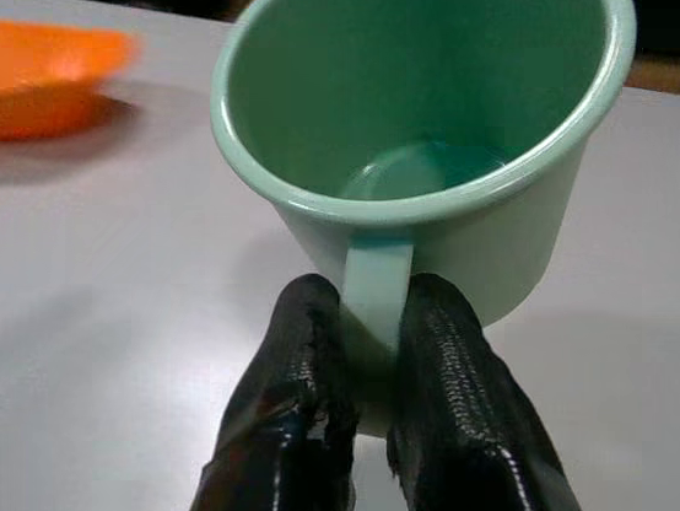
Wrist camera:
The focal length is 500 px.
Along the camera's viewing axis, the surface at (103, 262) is 27.4 cm out.
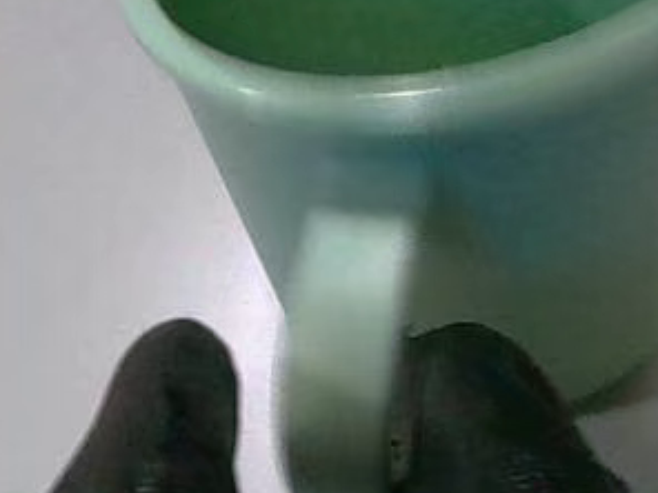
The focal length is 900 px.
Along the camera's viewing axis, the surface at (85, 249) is 19.0 cm out.
